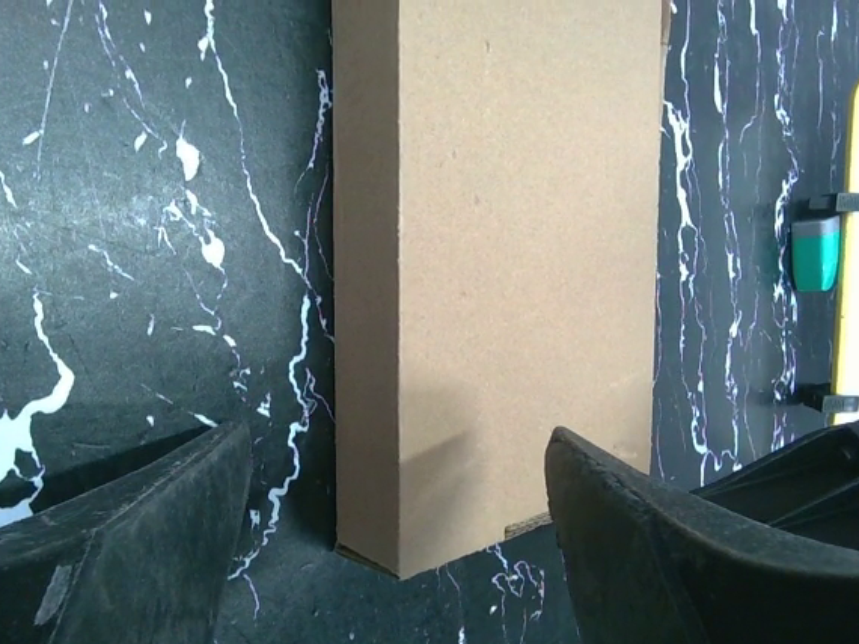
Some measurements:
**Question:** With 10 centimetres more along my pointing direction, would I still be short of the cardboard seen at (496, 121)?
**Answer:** no

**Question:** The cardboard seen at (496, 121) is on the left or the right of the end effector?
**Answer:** Right, as far as I can tell.

